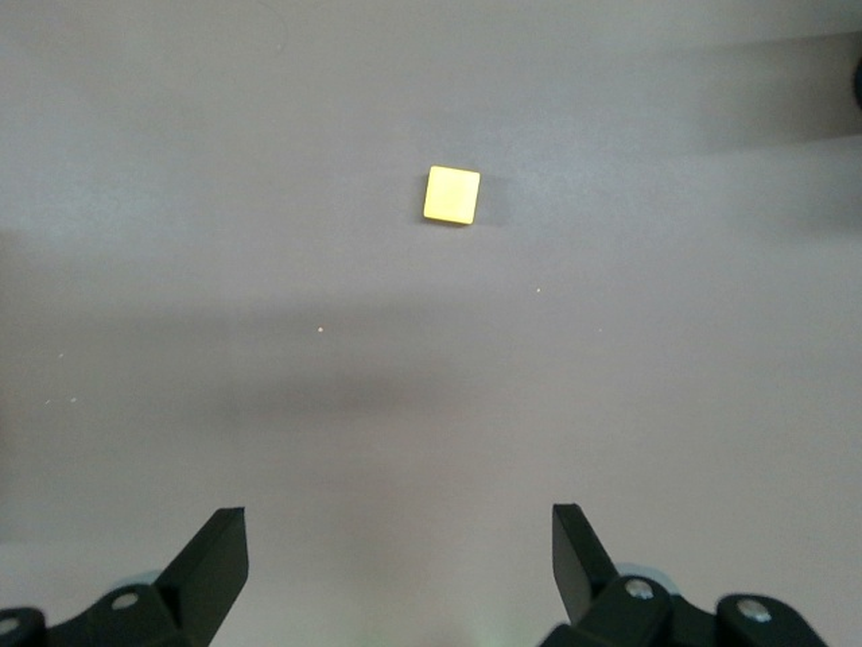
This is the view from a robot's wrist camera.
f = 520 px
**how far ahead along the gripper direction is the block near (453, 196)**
38 centimetres.

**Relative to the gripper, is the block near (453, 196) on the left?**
No.

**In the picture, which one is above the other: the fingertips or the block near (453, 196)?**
The block near (453, 196).

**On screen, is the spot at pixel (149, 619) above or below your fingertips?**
Below.

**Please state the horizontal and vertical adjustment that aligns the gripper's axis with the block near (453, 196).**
3 centimetres right / 15 centimetres up.

